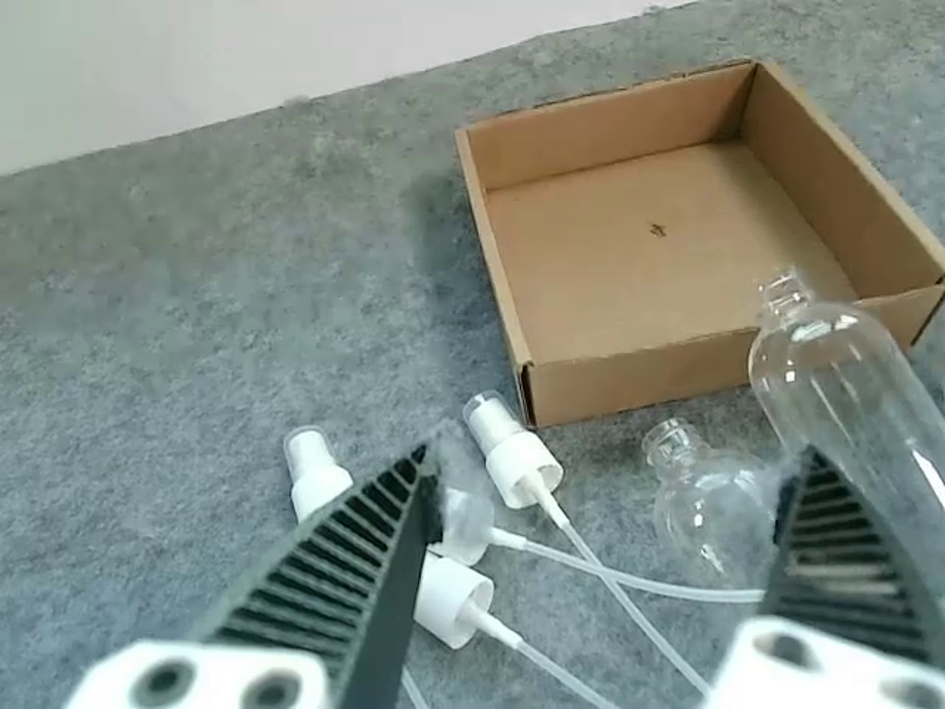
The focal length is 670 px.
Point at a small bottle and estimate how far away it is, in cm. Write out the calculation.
Location: (708, 501)
Opposite edges: (694, 582), (714, 447)
Size in pixels = √((714 - 694)² + (582 - 447)²) = 136 px
Actual size ≈ 4.9 cm
Depth = focal length × actual size / size in pixels = 670 × 4.9 / 136 = 24.1 cm
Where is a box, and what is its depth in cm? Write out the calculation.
Location: (694, 365)
Opposite edges: (490, 279), (894, 189)
Size in pixels = √((894 - 490)² + (279 - 189)²) = 414 px
Actual size ≈ 15.2 cm
Depth = focal length × actual size / size in pixels = 670 × 15.2 / 414 = 24.6 cm
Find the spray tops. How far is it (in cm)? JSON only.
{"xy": [513, 460], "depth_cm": 22.6}
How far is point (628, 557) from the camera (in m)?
0.219
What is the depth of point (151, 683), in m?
0.073
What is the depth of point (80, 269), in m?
0.354
